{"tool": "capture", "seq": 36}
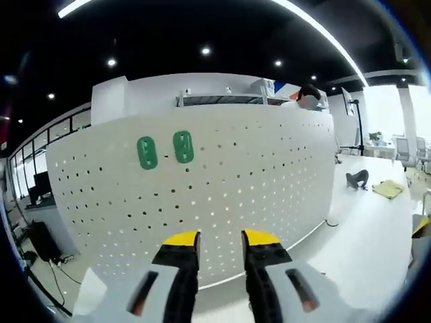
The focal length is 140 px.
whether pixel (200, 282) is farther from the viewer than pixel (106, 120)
no
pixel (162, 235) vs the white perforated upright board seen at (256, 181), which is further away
the white perforated upright board seen at (256, 181)
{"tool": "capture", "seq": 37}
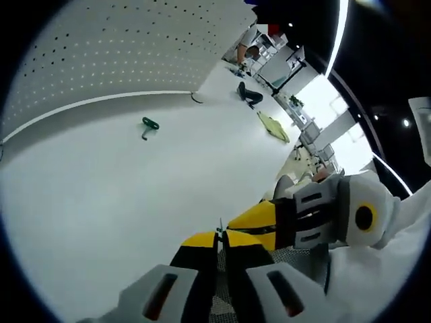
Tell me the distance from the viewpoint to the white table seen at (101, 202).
15.7 cm
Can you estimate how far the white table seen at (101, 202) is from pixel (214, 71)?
94.6 cm
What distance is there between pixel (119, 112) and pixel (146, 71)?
12.1 cm
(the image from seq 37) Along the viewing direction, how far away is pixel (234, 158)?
40.4 cm
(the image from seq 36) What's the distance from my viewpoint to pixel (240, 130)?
21.8 cm
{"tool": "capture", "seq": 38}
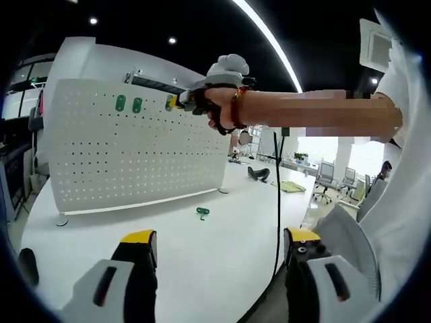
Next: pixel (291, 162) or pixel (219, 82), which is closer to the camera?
pixel (219, 82)
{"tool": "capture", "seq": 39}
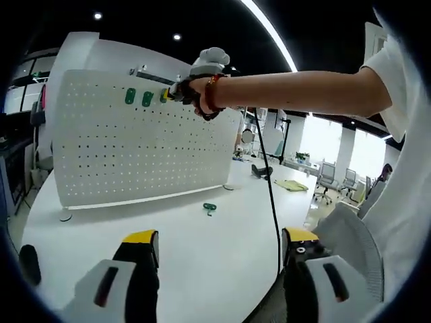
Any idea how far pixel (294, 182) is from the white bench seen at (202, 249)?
95.9 cm
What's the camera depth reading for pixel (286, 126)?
207.0 cm
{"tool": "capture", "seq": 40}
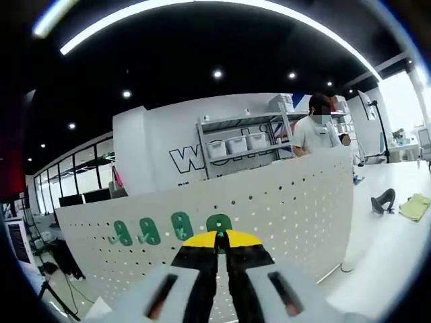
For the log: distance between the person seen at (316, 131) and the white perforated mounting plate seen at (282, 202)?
147.6 cm
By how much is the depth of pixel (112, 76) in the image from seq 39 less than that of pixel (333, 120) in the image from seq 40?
272.9 cm
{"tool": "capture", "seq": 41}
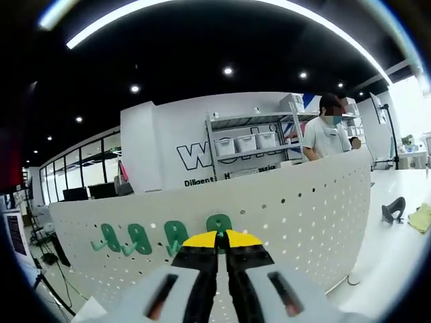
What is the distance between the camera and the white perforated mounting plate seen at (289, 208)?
15.4 cm
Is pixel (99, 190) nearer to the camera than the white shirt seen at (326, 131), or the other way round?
the white shirt seen at (326, 131)
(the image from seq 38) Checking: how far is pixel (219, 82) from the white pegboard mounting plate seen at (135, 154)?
30.5 cm
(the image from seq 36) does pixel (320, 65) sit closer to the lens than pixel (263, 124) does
no
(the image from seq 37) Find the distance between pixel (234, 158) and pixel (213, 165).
8.9 cm
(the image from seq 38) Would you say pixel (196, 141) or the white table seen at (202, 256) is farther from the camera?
pixel (196, 141)
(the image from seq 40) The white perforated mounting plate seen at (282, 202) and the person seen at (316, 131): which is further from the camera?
the person
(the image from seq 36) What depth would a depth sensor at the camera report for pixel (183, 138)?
19.0 cm
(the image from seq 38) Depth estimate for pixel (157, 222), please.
35.5 cm
